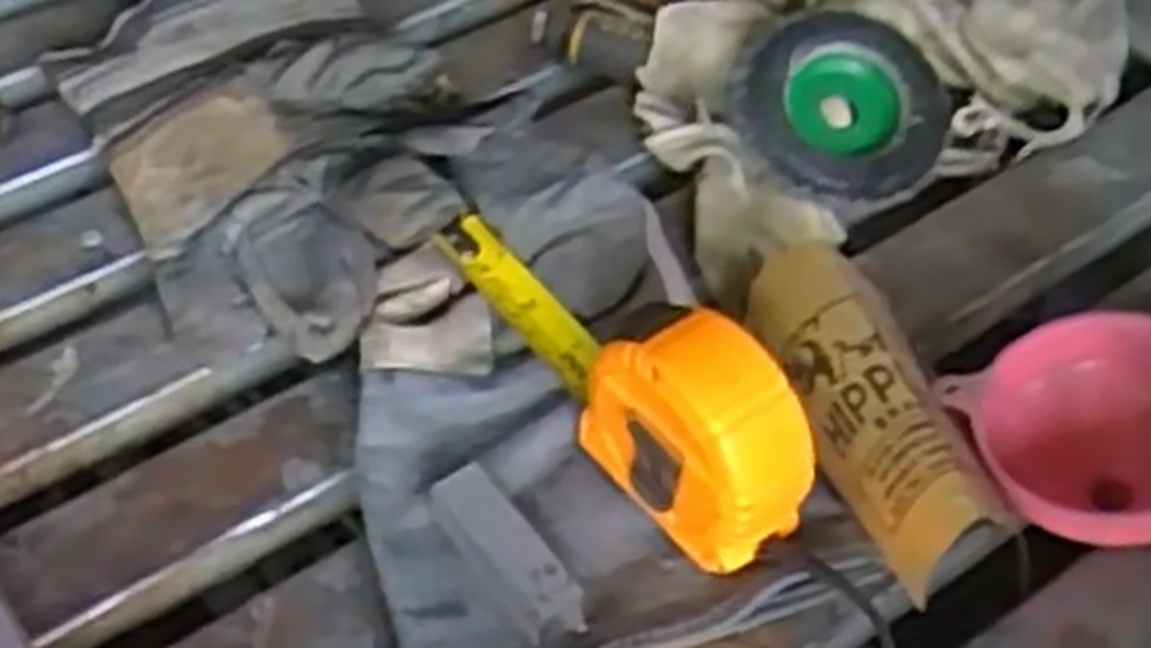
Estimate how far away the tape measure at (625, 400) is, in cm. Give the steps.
Endpoints: (469, 213), (790, 534)
Physical size ≈ 16.0 cm
Apparent size = √((790 - 469)² + (534 - 213)²) = 454 px
Focal length ≈ 1460 px
Distance from the camera = focal length · physical size / apparent size = 1460 · 16.0 / 454 = 51.5 cm
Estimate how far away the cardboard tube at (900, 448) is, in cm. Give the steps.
Endpoints: (773, 252), (950, 552)
Physical size ≈ 12.3 cm
Apparent size = √((950 - 773)² + (552 - 252)²) = 348 px
Distance from the camera = focal length · physical size / apparent size = 1460 · 12.3 / 348 = 51.6 cm
